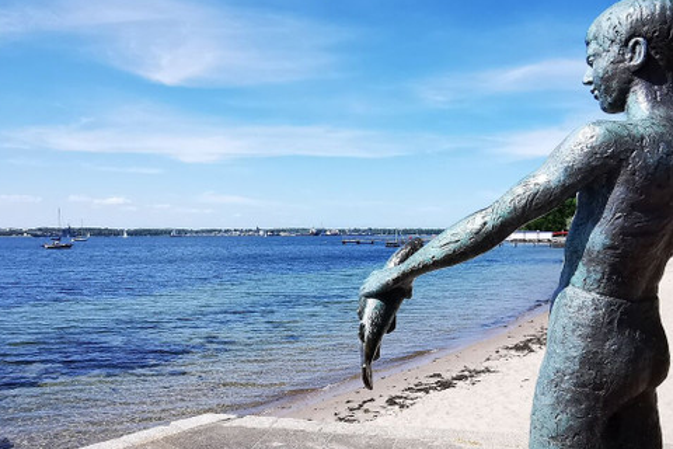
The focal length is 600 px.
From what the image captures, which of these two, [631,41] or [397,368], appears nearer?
[631,41]

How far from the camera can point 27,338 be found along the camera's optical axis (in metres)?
20.5

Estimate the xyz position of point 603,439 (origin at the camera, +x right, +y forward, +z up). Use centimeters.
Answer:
(108, 243, -87)

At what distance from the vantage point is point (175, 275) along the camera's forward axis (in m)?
52.0

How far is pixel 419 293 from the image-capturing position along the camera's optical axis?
32.8 meters

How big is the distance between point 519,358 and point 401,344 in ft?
12.5

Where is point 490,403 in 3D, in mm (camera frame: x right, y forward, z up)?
(2725, 10666, -3170)

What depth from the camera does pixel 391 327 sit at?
2378 mm

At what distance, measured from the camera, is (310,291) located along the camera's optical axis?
35068 mm

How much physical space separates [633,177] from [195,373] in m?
13.6

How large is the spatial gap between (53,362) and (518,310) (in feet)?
59.7

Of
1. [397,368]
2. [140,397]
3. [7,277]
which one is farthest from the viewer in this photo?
[7,277]

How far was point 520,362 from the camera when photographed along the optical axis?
14.6 metres

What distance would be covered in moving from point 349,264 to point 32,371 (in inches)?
2051

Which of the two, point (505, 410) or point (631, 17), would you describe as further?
point (505, 410)

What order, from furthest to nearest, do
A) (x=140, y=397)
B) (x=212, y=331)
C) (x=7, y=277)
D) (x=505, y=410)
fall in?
(x=7, y=277) → (x=212, y=331) → (x=140, y=397) → (x=505, y=410)

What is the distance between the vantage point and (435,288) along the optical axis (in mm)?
36038

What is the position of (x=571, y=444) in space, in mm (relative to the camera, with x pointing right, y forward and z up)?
(846, 2164, -790)

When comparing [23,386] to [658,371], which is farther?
[23,386]

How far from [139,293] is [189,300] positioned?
630 cm

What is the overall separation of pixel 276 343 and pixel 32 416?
778 cm

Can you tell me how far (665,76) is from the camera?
222 cm

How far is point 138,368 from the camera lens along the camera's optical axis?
15.3 m
